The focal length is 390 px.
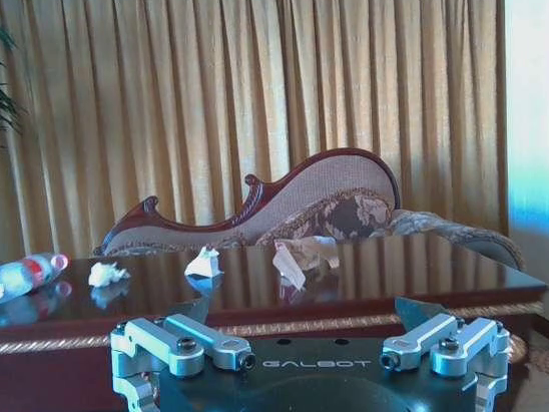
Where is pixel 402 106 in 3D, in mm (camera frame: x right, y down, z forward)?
(890, -691, 2719)

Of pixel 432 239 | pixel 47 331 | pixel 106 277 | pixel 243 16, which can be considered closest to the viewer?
pixel 47 331

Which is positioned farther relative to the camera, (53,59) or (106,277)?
(53,59)

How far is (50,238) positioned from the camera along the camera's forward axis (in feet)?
9.013

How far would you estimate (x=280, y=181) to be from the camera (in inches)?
87.41

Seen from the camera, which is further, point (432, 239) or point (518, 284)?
point (432, 239)

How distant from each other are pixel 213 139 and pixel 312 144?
2.212 feet

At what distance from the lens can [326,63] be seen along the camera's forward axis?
2.684 m

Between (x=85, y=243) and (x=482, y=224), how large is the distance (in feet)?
9.267

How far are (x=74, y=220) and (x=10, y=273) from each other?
2.270 metres

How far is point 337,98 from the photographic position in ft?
8.840

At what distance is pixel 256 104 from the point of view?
2.665 metres

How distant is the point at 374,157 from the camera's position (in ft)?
7.125

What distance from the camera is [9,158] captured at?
2694 millimetres

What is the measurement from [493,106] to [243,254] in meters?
2.514

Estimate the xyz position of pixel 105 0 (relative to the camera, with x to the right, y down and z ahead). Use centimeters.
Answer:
(-110.4, -134.6, 260.3)

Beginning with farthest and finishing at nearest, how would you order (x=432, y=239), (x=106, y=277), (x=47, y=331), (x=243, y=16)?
(x=243, y=16)
(x=432, y=239)
(x=106, y=277)
(x=47, y=331)

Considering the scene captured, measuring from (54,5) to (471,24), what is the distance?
279.3 cm

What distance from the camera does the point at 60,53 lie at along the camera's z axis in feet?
8.643

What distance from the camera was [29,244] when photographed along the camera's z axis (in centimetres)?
274.0

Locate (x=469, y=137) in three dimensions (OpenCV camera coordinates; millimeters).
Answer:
(1373, -480, 2729)

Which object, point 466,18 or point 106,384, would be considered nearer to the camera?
point 106,384

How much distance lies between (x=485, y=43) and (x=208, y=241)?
2290mm
